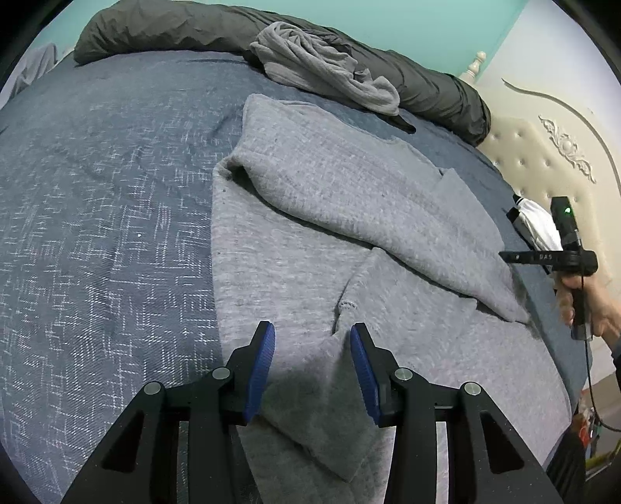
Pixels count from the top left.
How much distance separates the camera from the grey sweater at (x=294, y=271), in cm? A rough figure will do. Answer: ~15 cm
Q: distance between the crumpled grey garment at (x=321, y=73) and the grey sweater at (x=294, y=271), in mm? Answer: ~472 mm
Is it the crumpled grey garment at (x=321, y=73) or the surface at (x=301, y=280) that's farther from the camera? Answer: the crumpled grey garment at (x=321, y=73)
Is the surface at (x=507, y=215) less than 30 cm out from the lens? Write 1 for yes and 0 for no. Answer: 0
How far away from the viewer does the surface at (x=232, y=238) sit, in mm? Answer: ~141 mm
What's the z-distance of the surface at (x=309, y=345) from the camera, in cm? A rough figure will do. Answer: ~13 cm
